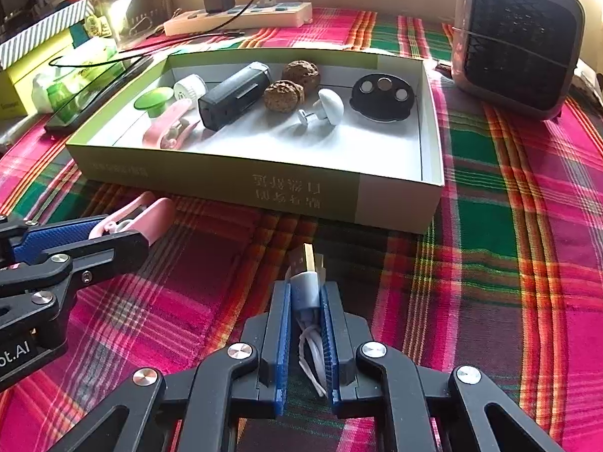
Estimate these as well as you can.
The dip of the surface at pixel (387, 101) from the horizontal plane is 31 degrees.
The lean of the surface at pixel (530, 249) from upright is 90 degrees.
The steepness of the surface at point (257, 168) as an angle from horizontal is 87 degrees.
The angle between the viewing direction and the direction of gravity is 37 degrees.
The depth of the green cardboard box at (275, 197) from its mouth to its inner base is 3.5cm.
